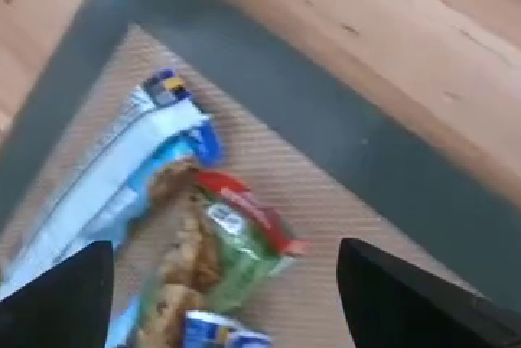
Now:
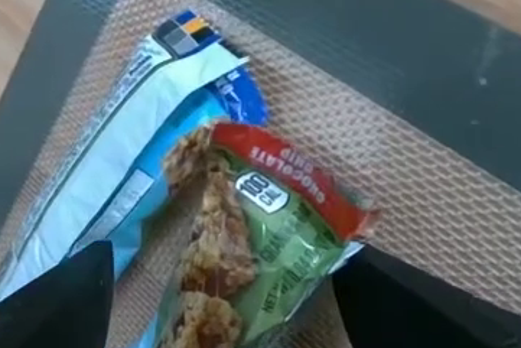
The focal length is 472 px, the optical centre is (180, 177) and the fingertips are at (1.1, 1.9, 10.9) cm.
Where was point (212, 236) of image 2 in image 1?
[191, 248]
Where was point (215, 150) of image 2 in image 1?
[193, 185]
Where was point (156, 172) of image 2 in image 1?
[139, 188]
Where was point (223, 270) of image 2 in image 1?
[198, 272]
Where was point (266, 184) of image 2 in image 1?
[228, 212]
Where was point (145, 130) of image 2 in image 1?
[133, 159]
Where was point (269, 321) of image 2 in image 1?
[227, 305]
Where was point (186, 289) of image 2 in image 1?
[169, 282]
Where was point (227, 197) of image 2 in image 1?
[202, 220]
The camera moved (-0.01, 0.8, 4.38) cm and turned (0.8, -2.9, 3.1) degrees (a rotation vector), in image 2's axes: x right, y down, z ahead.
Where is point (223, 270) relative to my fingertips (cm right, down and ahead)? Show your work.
In image 1: (198, 272)
Lens distortion: small
Corrected for the turn = (198, 272) rotated by (-0.8, 2.9, -3.1) degrees = (227, 277)
Parallax in y = 277 − 270 = 7 px, too small to triangulate
Depth ≈ 9.1 cm
Right of the camera = (x − centre x) × depth ÷ focal length = (223 − 180) × 9.1 ÷ 472 = 0.8 cm
Down from the camera = (y − centre y) × depth ÷ focal length = (270 − 177) × 9.1 ÷ 472 = 1.8 cm
Offset = (right, down, depth) − fingertips = (0.8, 1.8, 9.1) − (1.1, 1.9, 10.9) = (-0.3, -0.1, -1.8) cm
Between the fingers? yes
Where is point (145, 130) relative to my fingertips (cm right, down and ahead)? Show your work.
In image 1: (133, 159)
Lens distortion: small
Corrected for the turn = (133, 159) rotated by (-0.8, 2.9, -3.1) degrees = (156, 168)
Parallax in y = 168 − 130 = 38 px
Pixels from centre = 168 − 177 = -9 px
Depth = (focal length × move down − pixels from centre × move ahead) ÷ parallax = (472 × 0.8 − (-9) × 4.38) ÷ 38 = (377.6 − (-39.42)) ÷ 38 = 417.02 ÷ 38 = 11.0 cm
Right of the camera = (x − centre x) × depth ÷ focal length = (145 − 180) × 11.0 ÷ 472 = -0.8 cm
Down from the camera = (y − centre y) × depth ÷ focal length = (130 − 177) × 11.0 ÷ 472 = -1.1 cm
Offset = (right, down, depth) − fingertips = (-0.8, -1.1, 11.0) − (1.1, 1.9, 10.9) = (-1.9, -3.0, 0.1) cm
Between the fingers? no
